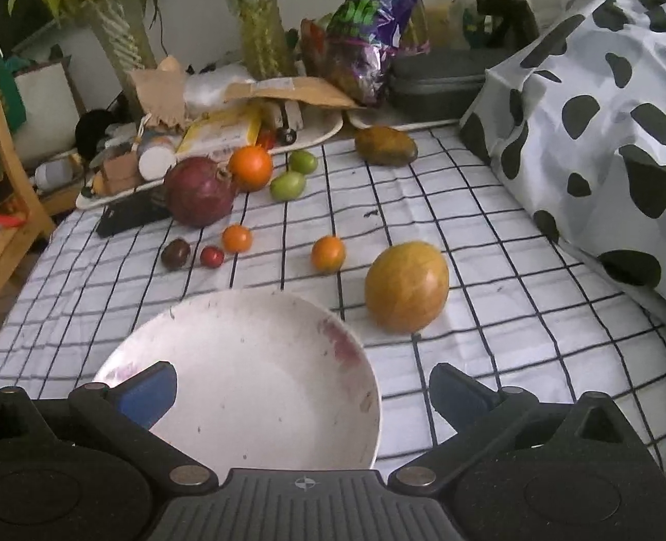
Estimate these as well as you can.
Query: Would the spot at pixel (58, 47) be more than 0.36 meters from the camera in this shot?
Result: yes
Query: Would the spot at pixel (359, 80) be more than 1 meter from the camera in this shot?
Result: no
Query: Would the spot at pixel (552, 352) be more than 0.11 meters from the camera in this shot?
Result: yes
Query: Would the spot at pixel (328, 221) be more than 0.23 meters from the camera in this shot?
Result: yes
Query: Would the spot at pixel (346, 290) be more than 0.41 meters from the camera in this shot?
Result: no
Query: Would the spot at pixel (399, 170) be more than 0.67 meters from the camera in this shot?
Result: no
